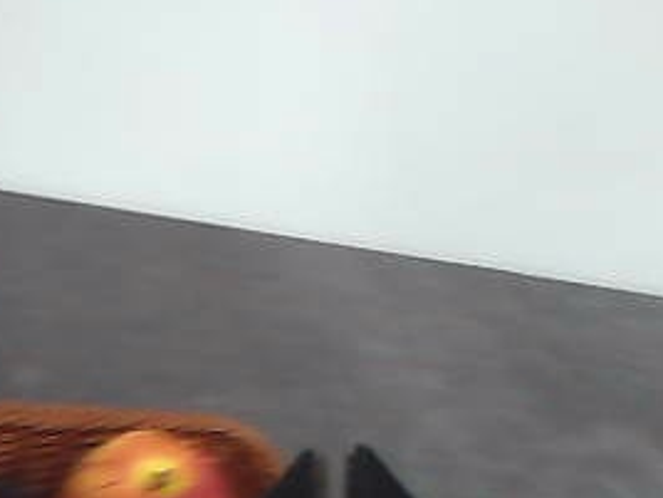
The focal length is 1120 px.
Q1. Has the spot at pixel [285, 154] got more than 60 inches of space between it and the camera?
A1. No

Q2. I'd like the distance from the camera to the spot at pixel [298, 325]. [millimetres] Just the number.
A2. 753

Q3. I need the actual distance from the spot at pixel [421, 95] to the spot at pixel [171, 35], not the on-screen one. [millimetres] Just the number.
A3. 194

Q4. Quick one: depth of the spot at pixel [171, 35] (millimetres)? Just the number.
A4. 737

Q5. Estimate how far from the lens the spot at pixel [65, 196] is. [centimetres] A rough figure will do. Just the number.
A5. 78

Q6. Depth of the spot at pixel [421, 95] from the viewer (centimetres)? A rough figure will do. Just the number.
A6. 82

